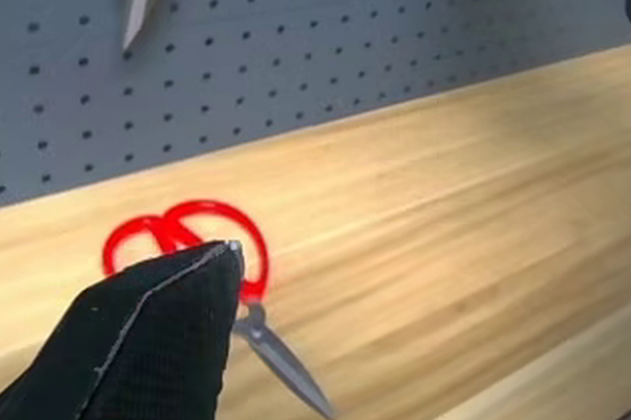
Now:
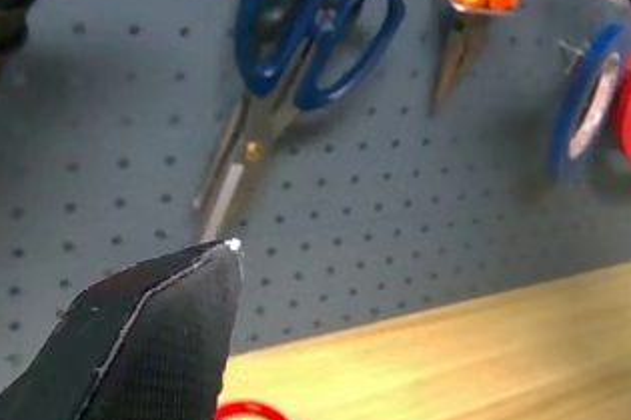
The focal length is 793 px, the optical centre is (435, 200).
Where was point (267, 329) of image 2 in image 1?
[215, 128]
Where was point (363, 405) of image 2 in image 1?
[324, 198]
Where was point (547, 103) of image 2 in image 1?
out of view
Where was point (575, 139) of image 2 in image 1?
out of view
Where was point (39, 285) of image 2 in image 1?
out of view
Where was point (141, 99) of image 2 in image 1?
out of view
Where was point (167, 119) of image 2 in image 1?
out of view
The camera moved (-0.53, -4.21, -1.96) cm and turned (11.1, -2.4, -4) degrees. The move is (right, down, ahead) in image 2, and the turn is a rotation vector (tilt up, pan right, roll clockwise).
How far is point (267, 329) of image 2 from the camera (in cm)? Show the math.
Match in image 1: (215, 128)
Lens distortion: small
With the camera's turn undone = (215, 128) rotated by (-11.1, 2.4, 4) degrees = (251, 268)
Shift in y = 268 - 329 = -61 px
Pixels from centre = 268 - 200 = 68 px
Depth = (focal length * move down - pixels from centre * move ahead) / shift = (793 * (-4.21) - 68 * (-1.96)) / (-61) = (-3338.53 - (-133.28)) / (-61) = -3205.25 / (-61) = 52.5 cm
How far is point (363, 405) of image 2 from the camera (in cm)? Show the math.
Match in image 1: (324, 198)
Lens distortion: small
With the camera's turn undone = (324, 198) rotated by (-11.1, 2.4, 4) degrees = (351, 346)
Shift in y = 346 - 405 = -59 px
Pixels from centre = 346 - 200 = 146 px
Depth = (focal length * move down - pixels from centre * move ahead) / shift = (793 * (-4.21) - 146 * (-1.96)) / (-59) = (-3338.53 - (-286.16)) / (-59) = -3052.37 / (-59) = 51.7 cm
